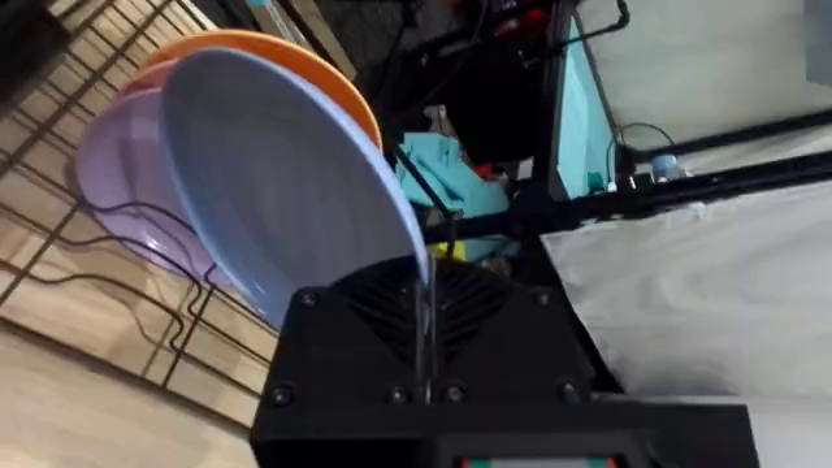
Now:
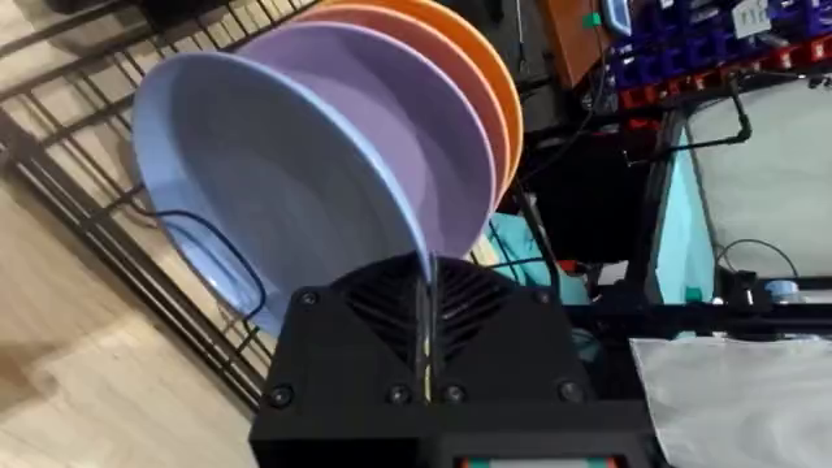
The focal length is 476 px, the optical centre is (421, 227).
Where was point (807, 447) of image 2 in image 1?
[689, 294]
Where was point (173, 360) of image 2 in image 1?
[110, 392]
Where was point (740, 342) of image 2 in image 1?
[631, 221]
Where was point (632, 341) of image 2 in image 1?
[543, 237]
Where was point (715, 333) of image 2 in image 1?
[613, 216]
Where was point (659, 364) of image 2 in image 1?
[568, 253]
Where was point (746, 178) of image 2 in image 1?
[634, 59]
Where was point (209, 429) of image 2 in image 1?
[161, 436]
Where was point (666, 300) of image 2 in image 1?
[569, 192]
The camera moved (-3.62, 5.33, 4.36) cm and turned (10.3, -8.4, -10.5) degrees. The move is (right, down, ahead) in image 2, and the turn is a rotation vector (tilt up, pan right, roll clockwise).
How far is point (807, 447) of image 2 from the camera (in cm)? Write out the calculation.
In image 1: (689, 294)
Lens distortion: small
Corrected for the turn = (689, 294) rotated by (-10.3, 8.4, 10.5) degrees = (780, 460)
Disparity in x = 780 - 807 = -27 px
Pixels from centre = 780 - 421 = 359 px
Depth = (focal length * move right - pixels from centre * move ahead) / disparity = (476 * (-3.62) - 359 * 4.36) / (-27) = (-1723.12 - 1565.24) / (-27) = -3288.36 / (-27) = 121.8 cm
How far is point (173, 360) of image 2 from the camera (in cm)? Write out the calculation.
In image 1: (110, 392)
Lens distortion: small
Corrected for the turn = (110, 392) rotated by (-10.3, 8.4, 10.5) degrees = (153, 421)
Disparity in y = 421 - 360 = 61 px
Pixels from centre = 421 - 227 = 194 px
Depth = (focal length * move down - pixels from centre * move ahead) / disparity = (476 * 5.33 - 194 * 4.36) / 61 = (2537.08 - 845.84) / 61 = 1691.24 / 61 = 27.7 cm
